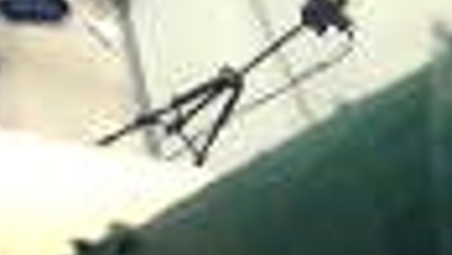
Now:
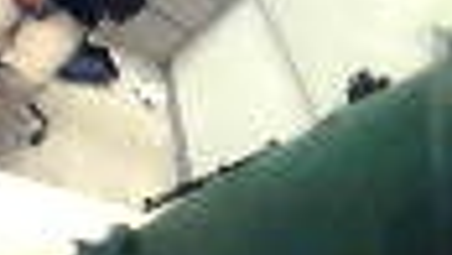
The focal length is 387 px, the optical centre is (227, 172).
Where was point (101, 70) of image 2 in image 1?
[51, 8]
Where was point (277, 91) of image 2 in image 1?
[237, 17]
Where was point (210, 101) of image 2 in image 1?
[166, 29]
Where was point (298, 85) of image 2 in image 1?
[258, 11]
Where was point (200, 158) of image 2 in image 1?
[158, 90]
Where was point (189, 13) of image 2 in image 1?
out of view
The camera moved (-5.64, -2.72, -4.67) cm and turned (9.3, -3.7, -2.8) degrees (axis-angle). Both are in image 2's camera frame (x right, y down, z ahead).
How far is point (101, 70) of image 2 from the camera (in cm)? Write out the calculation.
Same point in image 1: (51, 8)
Lens distortion: too large to triangulate
Depth by eye ≈ 209.5 cm
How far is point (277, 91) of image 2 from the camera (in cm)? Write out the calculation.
Same point in image 1: (237, 17)
Lens distortion: too large to triangulate
Depth by eye ≈ 190.5 cm
